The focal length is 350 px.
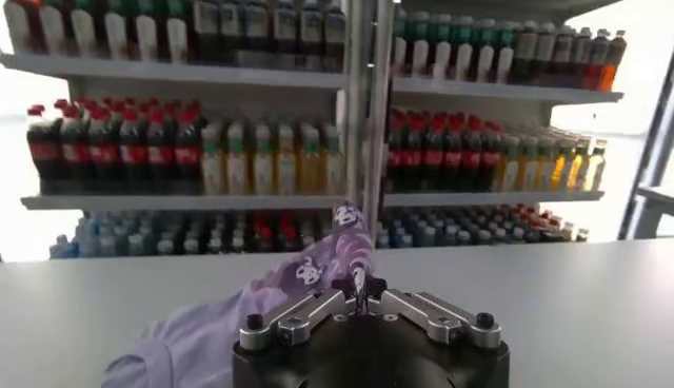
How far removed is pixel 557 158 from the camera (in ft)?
4.039

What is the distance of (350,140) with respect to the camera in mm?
1061

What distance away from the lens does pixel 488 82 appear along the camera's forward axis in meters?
1.135

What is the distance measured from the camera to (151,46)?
2.994ft

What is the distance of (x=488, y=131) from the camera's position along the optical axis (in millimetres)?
1156

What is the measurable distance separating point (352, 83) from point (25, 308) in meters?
0.875

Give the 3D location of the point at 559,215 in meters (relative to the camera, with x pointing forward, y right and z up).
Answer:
(1.497, 0.967, -0.069)

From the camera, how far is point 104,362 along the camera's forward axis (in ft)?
1.044

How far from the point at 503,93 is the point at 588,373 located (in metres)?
0.975

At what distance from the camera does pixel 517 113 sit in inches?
60.50

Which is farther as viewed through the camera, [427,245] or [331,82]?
[427,245]

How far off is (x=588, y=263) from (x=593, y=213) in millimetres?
1044

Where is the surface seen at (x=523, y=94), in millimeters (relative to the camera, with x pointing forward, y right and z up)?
(1129, 612, 343)

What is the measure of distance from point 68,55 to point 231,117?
471 mm

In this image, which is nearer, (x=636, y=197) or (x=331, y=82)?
(x=331, y=82)

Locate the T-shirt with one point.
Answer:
(276,292)

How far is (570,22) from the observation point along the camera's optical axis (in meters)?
1.497

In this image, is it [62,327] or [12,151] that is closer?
[62,327]
